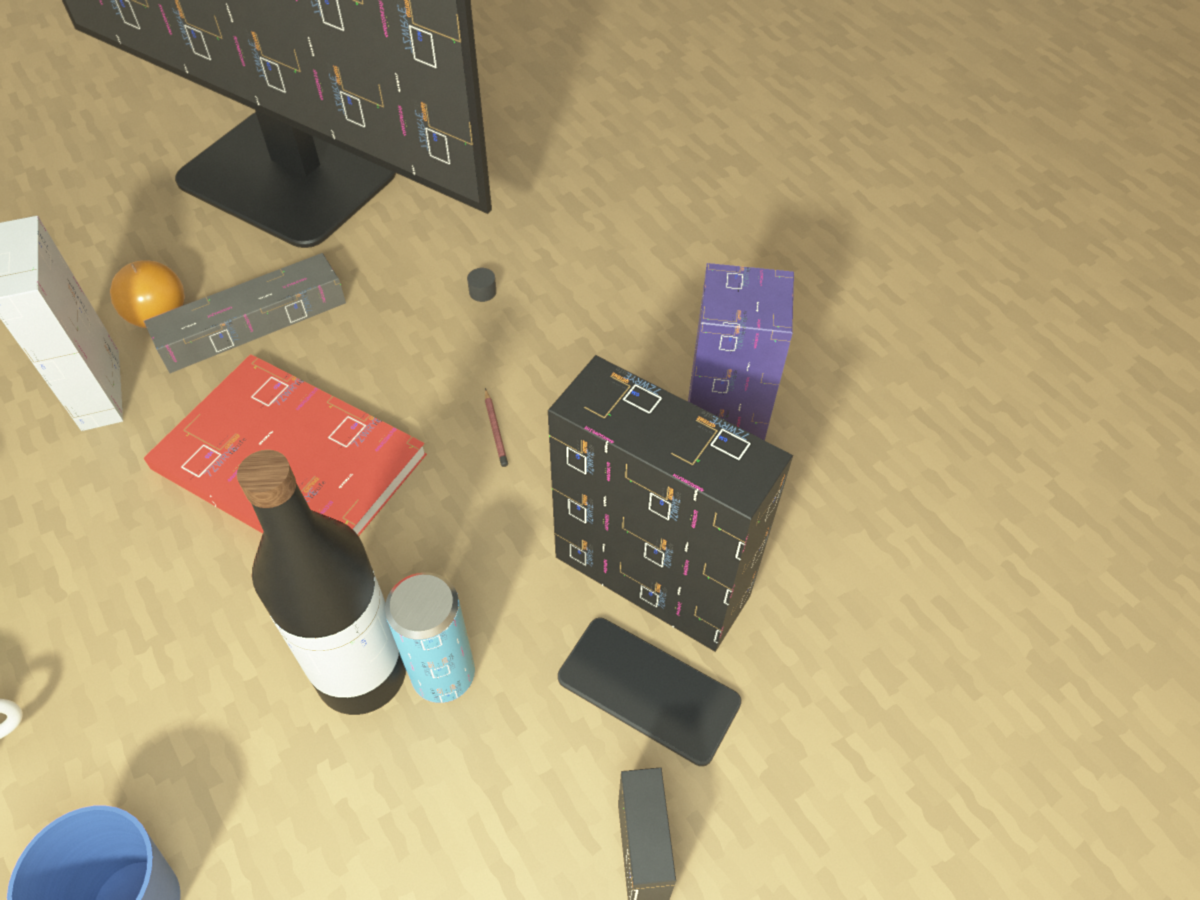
The monitor at (x=322, y=87) is how far from the camera? A rough figure will do.
Answer:
1001mm
Taking depth into account, what's the distance between the point at (x=142, y=868) and the monitor at (x=322, y=87)? A rough figure will do.
Answer:
734mm
How far does the box at (x=742, y=344) lie from the point of view of this shot? A rough figure will do.
Answer:
789mm
Compare the depth of the point at (x=463, y=545) and the point at (x=380, y=675); which is closer to the camera?
Answer:
The point at (x=380, y=675)
how far away is the point at (x=191, y=215) from the camera in this shot
A rough figure will do.
Answer:
1131mm
